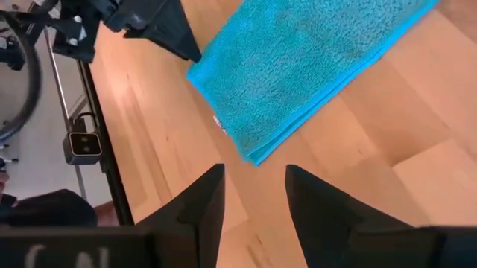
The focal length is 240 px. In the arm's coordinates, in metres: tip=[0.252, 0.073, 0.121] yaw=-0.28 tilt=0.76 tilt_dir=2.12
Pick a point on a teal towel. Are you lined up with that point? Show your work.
Teal towel: at (292, 48)
Where the gripper would land if it went straight down: (333, 169)
Error right in the picture ≈ -0.032 m
Error up in the picture ≈ 0.121 m
Picture right, in the arm's axes = (cos(yaw), sin(yaw)) = (cos(-0.28), sin(-0.28)) = (0.961, -0.276)
Picture up, in the arm's axes = (-sin(yaw), cos(yaw)) = (0.276, 0.961)
Move = error right × picture right + error up × picture up = -0.032 × (0.961, -0.276) + 0.121 × (0.276, 0.961) = (0.003, 0.125) m
Target = tip + move = (0.252, 0.073) + (0.003, 0.125) = (0.255, 0.198) m
Distance to move = √(0.003² + 0.125²) = 0.125 m
Lined up (within 0.02 m)? 0.125 ≥ 0.02, so no
